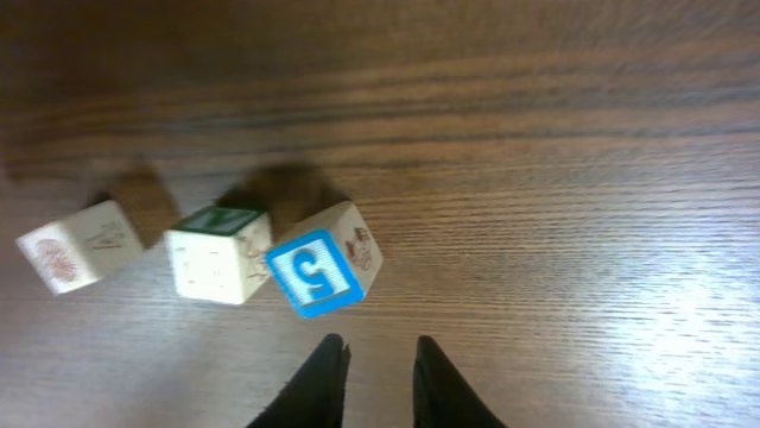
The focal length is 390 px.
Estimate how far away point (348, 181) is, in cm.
15.6
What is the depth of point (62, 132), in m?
0.182
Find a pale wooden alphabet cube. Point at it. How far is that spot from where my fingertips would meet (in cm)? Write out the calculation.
Where the fingertips would meet: pixel (375, 354), depth ≈ 9.5 cm
Pale wooden alphabet cube: pixel (83, 245), depth ≈ 16.7 cm
Ahead = object depth - fingertip depth = 16.7 - 9.5 = 7.2 cm
Right of the fingertips ≈ -12.8 cm
Down from the fingertips ≈ -2.1 cm
Distance = √(ahead² + right² + down²) = √(7.2² + (-12.8)² + (-2.1)²) = 14.8 cm
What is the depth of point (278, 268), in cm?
14.1
